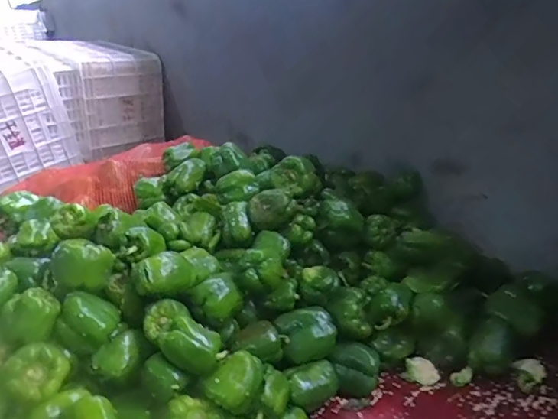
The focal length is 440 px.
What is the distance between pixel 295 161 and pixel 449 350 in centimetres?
40.1

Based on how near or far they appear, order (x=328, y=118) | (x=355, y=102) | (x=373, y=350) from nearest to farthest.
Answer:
(x=373, y=350) < (x=355, y=102) < (x=328, y=118)

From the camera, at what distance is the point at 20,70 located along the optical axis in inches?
48.07

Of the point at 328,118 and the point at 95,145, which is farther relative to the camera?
the point at 95,145

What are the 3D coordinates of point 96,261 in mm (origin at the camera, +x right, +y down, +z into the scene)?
(-251, 71, 611)

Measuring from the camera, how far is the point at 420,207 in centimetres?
97.9

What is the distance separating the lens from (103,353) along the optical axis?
1.972 feet

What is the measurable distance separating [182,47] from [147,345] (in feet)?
3.485

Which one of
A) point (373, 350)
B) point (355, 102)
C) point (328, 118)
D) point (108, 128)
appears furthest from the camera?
point (108, 128)

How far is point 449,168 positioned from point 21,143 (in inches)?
46.56

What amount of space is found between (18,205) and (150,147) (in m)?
0.345

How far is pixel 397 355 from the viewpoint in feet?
2.404

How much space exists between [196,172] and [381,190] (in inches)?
17.13

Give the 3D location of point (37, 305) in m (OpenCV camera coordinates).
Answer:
(-0.313, 0.124, 0.573)

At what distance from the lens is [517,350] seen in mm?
713

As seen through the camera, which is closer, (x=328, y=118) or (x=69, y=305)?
(x=69, y=305)

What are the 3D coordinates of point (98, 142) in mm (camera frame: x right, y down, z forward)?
(-615, -228, 1513)

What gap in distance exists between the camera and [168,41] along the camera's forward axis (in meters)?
1.465

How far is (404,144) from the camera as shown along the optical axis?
84.1 centimetres

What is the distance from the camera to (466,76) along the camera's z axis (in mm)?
529

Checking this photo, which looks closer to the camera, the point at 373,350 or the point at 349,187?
the point at 373,350

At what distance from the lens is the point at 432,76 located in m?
0.613

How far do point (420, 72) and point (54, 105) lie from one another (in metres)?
1.093
